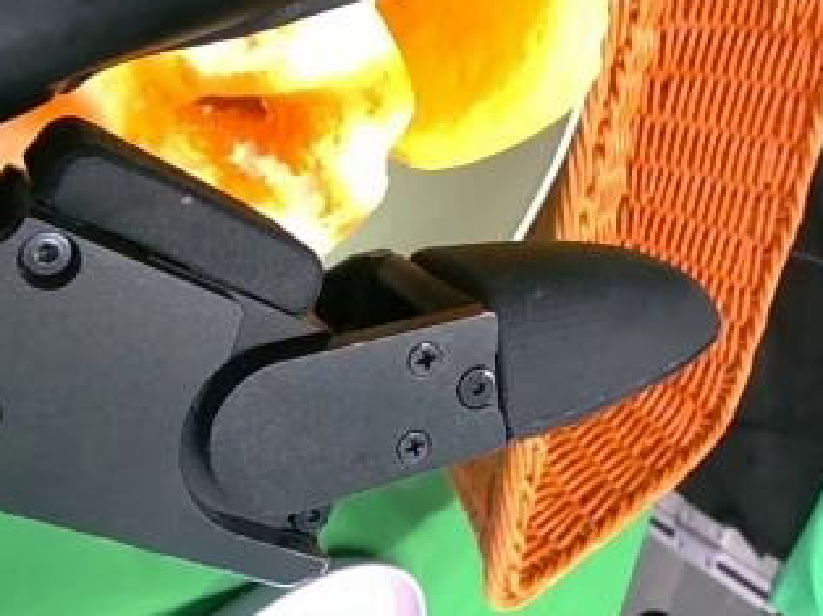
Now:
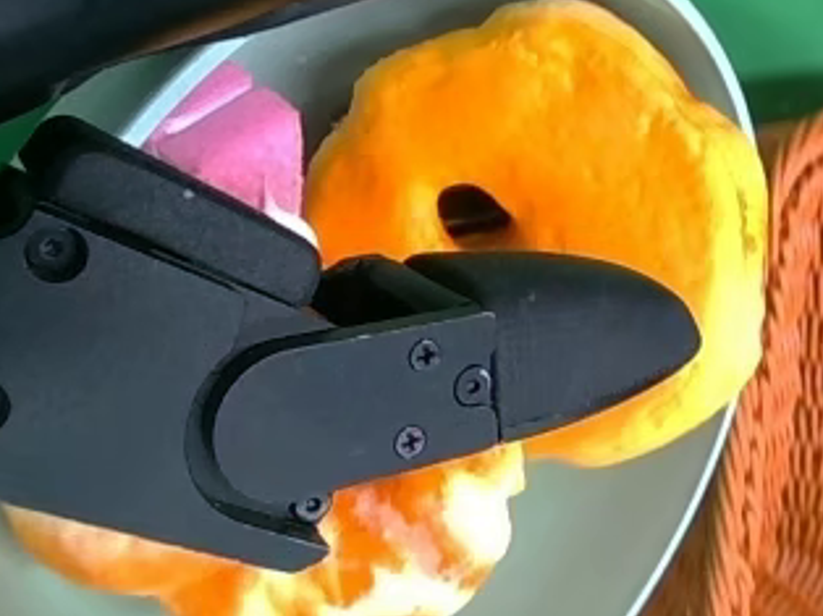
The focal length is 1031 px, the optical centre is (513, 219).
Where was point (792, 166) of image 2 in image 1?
out of view
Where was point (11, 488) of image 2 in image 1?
on the gripper
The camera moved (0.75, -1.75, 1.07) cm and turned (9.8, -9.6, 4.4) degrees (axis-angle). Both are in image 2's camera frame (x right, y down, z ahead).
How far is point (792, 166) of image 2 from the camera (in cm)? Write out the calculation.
In image 1: out of view, so can't triangulate
Depth by eye ≈ 30.3 cm
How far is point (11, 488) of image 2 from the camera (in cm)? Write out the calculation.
In image 1: it moves with the camera, so can't triangulate
Depth by eye ≈ 9.2 cm
